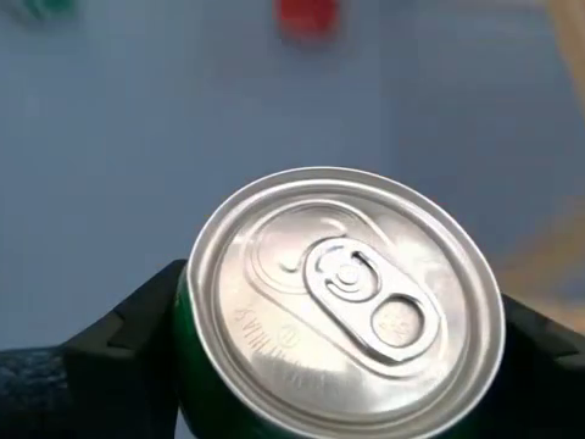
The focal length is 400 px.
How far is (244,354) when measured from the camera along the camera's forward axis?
0.197ft

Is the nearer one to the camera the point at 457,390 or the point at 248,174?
the point at 457,390

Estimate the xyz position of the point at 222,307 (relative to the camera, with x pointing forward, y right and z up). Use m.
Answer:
(0.064, -0.011, -0.014)

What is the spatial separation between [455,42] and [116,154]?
33.8 cm

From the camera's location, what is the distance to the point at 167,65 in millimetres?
355

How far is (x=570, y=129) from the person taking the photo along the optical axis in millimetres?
350

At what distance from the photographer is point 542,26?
417 millimetres

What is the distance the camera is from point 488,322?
70 millimetres

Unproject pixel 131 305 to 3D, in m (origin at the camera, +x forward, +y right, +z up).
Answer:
(0.078, -0.032, -0.017)

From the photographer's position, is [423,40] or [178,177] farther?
[423,40]

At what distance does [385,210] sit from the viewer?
0.267 ft

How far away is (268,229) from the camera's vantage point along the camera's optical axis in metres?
0.072

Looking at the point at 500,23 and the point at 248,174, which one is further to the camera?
the point at 500,23

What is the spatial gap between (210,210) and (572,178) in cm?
29.3

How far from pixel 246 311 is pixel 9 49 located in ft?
1.372

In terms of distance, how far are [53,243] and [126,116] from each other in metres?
0.120

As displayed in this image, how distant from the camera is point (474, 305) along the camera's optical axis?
0.237ft

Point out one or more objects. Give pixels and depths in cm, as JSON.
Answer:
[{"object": "green can", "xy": [343, 304], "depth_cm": 6.5}]
